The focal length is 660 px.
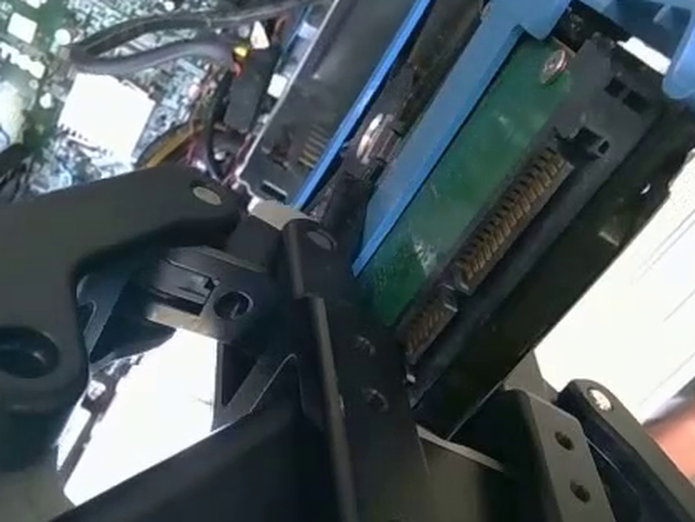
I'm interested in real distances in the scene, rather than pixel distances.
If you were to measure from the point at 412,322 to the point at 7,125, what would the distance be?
378 mm

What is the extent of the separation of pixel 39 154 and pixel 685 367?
0.469 meters

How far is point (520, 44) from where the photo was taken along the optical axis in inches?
4.38

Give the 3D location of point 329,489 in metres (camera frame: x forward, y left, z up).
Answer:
(0.069, 0.002, -0.024)

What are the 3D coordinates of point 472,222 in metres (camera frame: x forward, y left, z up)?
(0.104, -0.020, 0.006)

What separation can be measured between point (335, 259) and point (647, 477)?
6.1 cm

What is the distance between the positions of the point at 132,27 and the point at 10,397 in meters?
0.193

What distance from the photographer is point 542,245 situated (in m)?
0.094

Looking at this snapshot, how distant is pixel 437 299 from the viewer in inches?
4.18

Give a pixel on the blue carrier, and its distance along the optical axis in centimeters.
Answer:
(622, 0), 9.3 centimeters

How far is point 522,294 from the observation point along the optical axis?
98 millimetres

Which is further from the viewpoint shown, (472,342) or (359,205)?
(359,205)

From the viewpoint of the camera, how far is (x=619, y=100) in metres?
0.087

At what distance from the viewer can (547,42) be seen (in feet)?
0.340

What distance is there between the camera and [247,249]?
0.114 m

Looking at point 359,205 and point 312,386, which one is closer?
point 312,386

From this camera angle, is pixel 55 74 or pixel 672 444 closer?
pixel 55 74

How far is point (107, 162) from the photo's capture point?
16.17 inches
